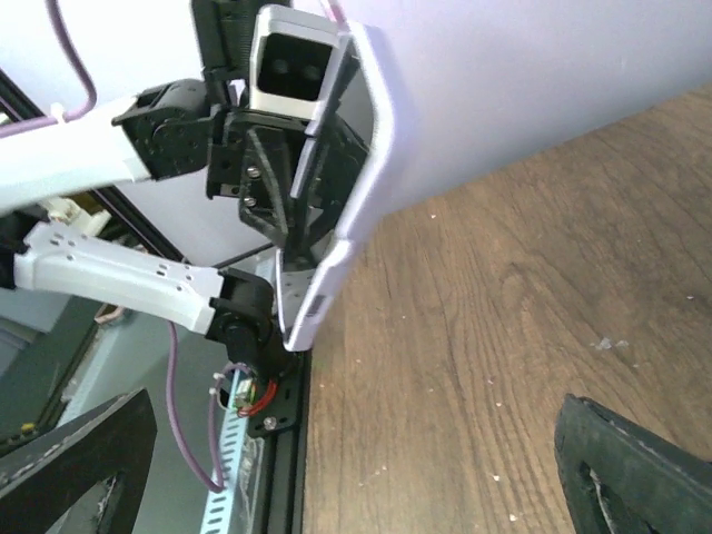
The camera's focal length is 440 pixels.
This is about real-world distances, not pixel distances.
Measured point to point, point (508, 319) and point (682, 303) are 15.9 centimetres apart.
Measured point to point, point (57, 475) and point (516, 357) are 43.9 centimetres apart.
Measured point to point, point (574, 284) and point (404, 512) are 29.5 centimetres apart.
The camera is separated from point (57, 475) by 6.6 centimetres.
For point (508, 319) versus point (404, 512), closer to the camera is point (404, 512).
From the look of it, point (148, 419) is 9.4 centimetres from the camera.
